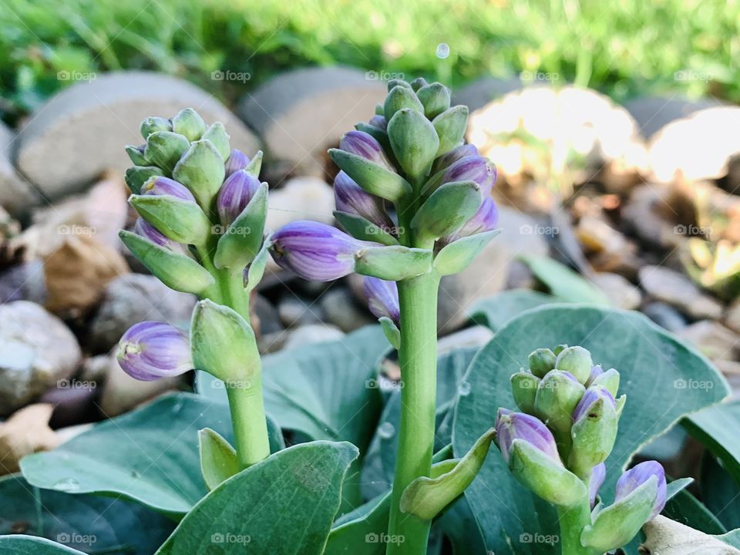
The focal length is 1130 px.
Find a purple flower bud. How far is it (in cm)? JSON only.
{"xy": [315, 250], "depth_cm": 22.7}
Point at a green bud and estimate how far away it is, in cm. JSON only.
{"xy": [169, 264], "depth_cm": 22.5}
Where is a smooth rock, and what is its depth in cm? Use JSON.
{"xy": [108, 126], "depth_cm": 59.7}
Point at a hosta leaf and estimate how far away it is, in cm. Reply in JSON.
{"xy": [139, 455], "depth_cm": 32.5}
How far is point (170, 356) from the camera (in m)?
0.230
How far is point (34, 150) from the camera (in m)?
0.591
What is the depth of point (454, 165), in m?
0.232
